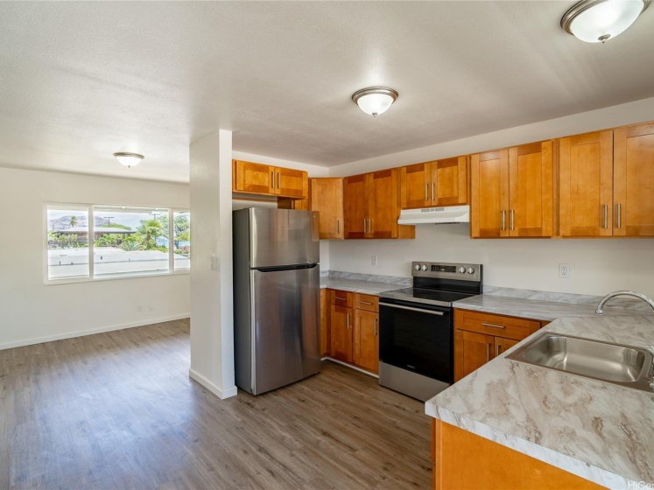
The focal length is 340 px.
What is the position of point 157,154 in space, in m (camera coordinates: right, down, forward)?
(-2.03, -1.09, 4.09)

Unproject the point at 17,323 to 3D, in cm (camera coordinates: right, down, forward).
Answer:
(-439, 111, 488)

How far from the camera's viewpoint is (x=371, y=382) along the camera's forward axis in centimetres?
353

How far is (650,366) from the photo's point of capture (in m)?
1.43

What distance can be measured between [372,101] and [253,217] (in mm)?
1537

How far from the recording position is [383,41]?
1731mm

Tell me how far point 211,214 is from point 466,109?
2490mm

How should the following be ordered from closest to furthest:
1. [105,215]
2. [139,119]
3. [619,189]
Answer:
[619,189] < [139,119] < [105,215]

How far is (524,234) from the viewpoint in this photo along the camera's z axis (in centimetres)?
272

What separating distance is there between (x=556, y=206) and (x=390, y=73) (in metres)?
1.65

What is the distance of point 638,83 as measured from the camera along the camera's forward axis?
86.6 inches

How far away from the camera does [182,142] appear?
11.7 ft

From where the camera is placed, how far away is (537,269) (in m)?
2.95

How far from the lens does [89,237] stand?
18.0 ft

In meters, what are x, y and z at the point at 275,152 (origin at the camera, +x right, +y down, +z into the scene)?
(-0.60, -1.08, 3.96)

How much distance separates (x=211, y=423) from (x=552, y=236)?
312cm

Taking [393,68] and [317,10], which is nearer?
[317,10]

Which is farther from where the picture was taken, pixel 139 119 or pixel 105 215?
pixel 105 215

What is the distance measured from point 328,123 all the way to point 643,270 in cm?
268

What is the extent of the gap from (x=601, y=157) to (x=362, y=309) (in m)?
2.42

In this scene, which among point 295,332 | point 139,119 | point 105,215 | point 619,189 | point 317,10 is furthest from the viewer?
point 105,215

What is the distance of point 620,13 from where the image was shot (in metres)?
1.43
